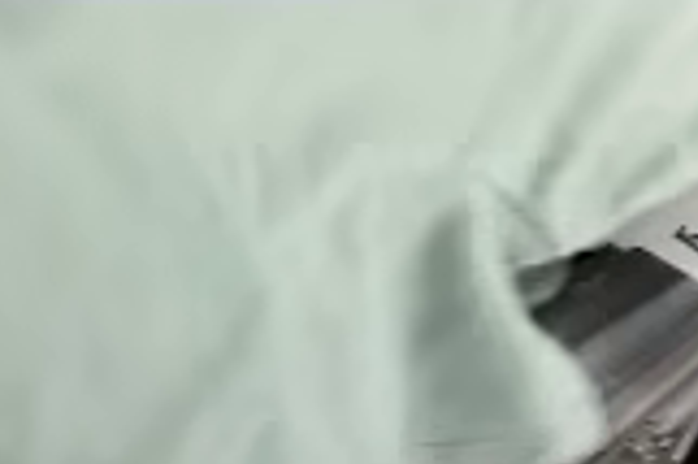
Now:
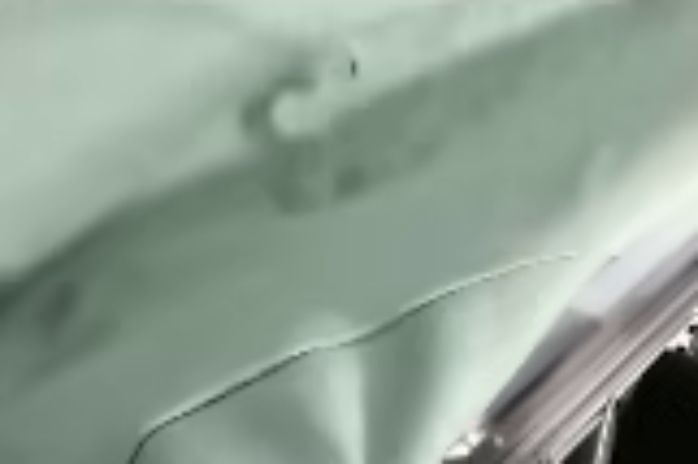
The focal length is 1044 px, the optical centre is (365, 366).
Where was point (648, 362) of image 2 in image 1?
out of view
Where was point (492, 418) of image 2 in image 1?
[608, 369]
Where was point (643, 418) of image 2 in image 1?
out of view
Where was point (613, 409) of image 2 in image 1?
out of view
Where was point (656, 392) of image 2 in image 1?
out of view
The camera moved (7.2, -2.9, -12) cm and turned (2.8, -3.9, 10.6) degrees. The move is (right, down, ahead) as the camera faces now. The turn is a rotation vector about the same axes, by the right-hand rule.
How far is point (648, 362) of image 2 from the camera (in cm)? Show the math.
Match in image 1: out of view, so can't triangulate
Estimated depth ~ 70.9 cm
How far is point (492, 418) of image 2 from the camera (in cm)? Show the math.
Match in image 1: (608, 369)
Lens distortion: small
With the camera's turn undone = (608, 369) rotated by (-2.8, 3.9, -10.6) degrees = (685, 368)
Parallax in x = 685 - 492 = 193 px
Pixels from centre = 685 - 365 = 320 px
Depth = (focal length * move right - pixels from centre * move ahead) / parallax = (1044 * 7.2 - 320 * (-12)) / 193 = (7516.8 - (-3840)) / 193 = 11356.8 / 193 = 58.8 cm
